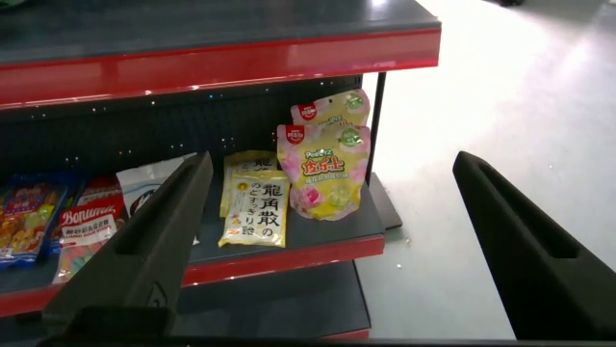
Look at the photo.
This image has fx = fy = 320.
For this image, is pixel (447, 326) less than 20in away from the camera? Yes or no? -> No.
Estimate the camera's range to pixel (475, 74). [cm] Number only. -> 200.2
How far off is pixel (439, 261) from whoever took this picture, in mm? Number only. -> 1240
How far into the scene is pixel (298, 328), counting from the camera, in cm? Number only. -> 93.1
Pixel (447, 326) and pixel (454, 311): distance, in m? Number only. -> 0.062
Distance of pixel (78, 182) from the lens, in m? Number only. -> 0.735
